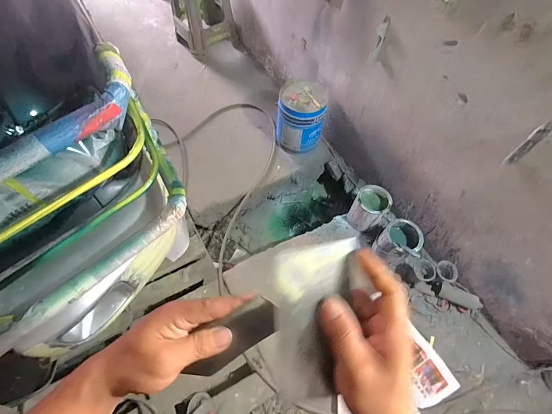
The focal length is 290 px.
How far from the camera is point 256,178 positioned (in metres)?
1.744

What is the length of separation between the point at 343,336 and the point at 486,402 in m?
1.470

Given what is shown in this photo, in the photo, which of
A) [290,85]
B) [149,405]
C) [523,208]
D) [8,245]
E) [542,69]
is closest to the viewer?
[8,245]

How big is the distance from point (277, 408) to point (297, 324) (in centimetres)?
113.9

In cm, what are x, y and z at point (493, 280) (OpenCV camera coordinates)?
(91.1, 30.7, 123.2)

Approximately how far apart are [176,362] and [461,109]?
1170mm

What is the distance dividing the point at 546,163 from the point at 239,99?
5.761 ft

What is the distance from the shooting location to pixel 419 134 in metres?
1.258

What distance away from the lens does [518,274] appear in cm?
111.9

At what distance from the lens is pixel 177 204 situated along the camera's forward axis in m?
0.668

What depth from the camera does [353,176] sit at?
1764mm

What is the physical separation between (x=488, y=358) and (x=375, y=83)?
1312 millimetres

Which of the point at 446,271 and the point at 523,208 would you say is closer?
the point at 523,208

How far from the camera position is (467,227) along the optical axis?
1.238m

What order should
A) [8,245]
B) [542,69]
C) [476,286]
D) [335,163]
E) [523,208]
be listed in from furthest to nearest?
[335,163] → [476,286] → [523,208] → [542,69] → [8,245]

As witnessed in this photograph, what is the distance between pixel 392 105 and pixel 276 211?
89.6 cm

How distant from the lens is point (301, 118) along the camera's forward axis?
1593 mm

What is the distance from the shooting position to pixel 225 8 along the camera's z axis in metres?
2.226

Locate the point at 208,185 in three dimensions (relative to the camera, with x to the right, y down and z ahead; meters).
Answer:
(-0.394, -0.124, 1.728)

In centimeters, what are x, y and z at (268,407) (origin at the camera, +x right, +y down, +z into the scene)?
(-2.9, 79.4, 116.3)

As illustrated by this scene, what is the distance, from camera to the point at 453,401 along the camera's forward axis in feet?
3.902

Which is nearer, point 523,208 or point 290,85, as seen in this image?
point 523,208

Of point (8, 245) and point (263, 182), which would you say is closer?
point (8, 245)
